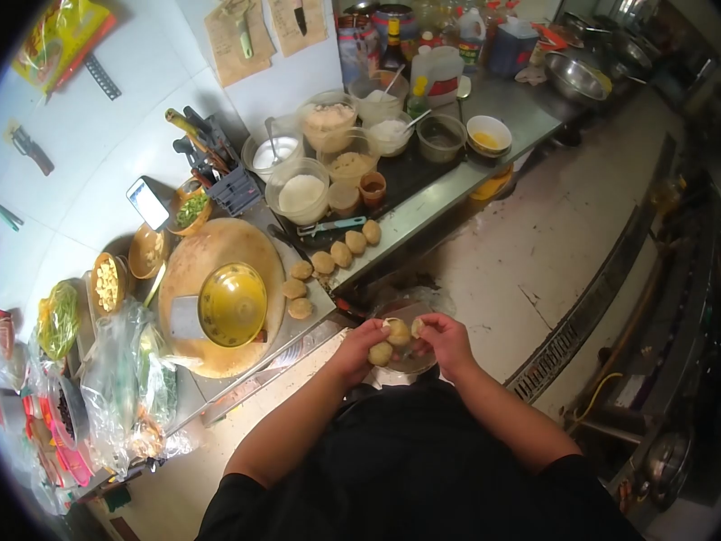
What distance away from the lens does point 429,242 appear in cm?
113.4

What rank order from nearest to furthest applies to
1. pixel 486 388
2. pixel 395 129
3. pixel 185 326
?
pixel 486 388 < pixel 185 326 < pixel 395 129

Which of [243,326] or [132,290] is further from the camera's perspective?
[132,290]

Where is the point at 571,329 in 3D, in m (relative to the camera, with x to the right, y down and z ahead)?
(1.280, 0.368, 1.309)

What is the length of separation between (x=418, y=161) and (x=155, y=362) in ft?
3.004

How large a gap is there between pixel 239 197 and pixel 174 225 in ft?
0.784

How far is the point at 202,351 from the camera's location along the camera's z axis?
0.634 metres

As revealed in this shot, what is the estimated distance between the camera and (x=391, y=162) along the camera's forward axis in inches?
28.99

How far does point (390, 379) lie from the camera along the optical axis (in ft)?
4.402

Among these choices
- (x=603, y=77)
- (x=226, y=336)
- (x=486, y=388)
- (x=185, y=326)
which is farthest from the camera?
(x=603, y=77)

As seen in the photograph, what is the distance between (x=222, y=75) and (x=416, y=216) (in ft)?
2.025

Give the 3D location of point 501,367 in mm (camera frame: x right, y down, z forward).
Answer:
(760, 537, 1307)

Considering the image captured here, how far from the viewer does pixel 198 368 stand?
24.35 inches

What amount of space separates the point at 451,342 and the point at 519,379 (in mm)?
1225

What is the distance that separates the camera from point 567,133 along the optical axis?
1.150 meters

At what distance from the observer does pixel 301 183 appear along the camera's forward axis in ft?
2.270

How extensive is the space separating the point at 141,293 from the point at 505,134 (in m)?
1.267

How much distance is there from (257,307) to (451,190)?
0.590 metres

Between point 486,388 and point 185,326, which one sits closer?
point 486,388

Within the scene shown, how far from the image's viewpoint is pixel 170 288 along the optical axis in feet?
2.228

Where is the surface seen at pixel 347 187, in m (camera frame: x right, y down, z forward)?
(-0.031, -0.192, 0.629)

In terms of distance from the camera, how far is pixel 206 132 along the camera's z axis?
561 mm

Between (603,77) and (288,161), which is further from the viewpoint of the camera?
(603,77)
